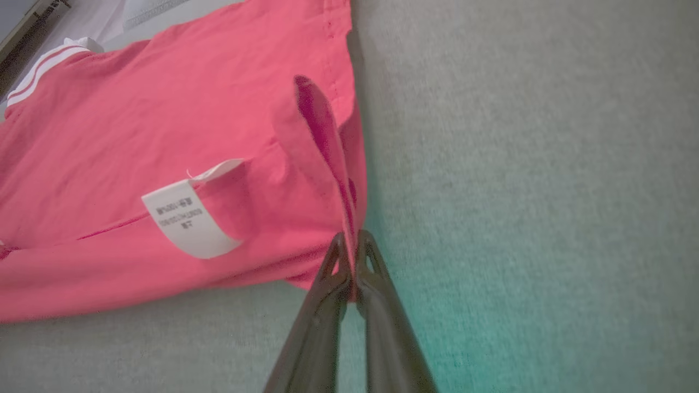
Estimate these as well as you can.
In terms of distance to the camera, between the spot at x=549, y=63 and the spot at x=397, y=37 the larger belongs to the spot at x=397, y=37.
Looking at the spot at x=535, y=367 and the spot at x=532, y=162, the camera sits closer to the spot at x=535, y=367.
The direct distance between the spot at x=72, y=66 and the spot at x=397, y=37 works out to 31.3 cm.
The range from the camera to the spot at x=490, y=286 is 11.6 cm.
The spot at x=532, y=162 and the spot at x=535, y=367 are 9.0 cm apart.
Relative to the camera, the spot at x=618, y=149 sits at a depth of 11.7 cm.
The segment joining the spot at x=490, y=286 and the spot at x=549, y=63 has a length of 12.4 cm.
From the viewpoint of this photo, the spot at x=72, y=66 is 24.7 cm away.
